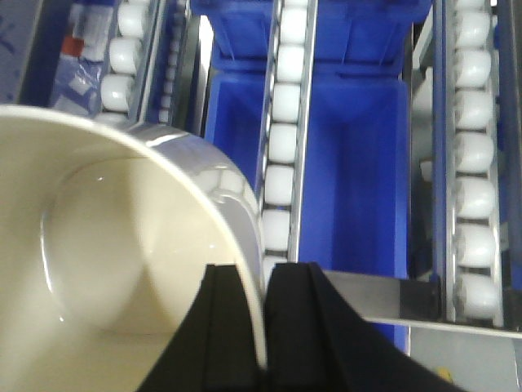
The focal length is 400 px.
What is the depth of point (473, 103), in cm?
32.7
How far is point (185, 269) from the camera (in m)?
0.176
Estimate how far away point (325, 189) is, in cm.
85.1
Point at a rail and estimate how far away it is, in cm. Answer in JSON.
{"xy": [383, 298], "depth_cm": 33.2}
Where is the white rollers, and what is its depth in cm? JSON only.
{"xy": [281, 147], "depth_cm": 33.6}
